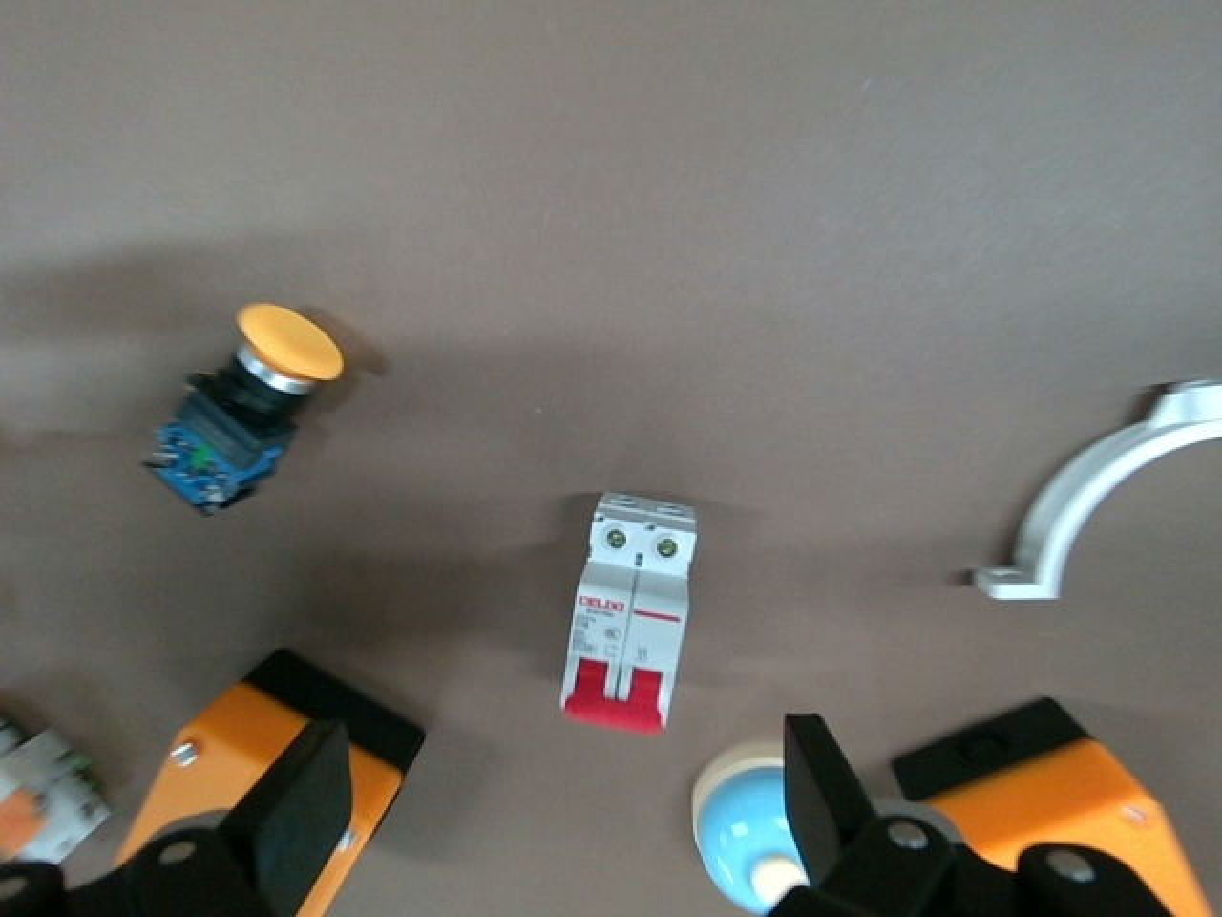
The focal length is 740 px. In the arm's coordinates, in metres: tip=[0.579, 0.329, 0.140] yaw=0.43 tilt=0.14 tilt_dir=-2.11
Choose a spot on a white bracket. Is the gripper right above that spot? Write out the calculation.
White bracket: at (1186, 419)
Going straight down, the gripper lands at: (605, 604)
Gap right in the picture ≈ 0.199 m
Gap up in the picture ≈ 0.052 m
Picture right, in the arm's axes = (cos(yaw), sin(yaw)) = (cos(0.43), sin(0.43)) = (0.909, 0.417)
Picture up, in the arm's axes = (-sin(yaw), cos(yaw)) = (-0.417, 0.909)
Move = gap right · picture right + gap up · picture up = 0.199 · (0.909, 0.417) + 0.052 · (-0.417, 0.909) = (0.159, 0.130) m
Target = tip + move = (0.579, 0.329) + (0.159, 0.130) = (0.738, 0.459) m
Distance to move = √(0.159² + 0.130²) = 0.205 m
Lined up (within 0.02 m)? 0.205 ≥ 0.02, so no
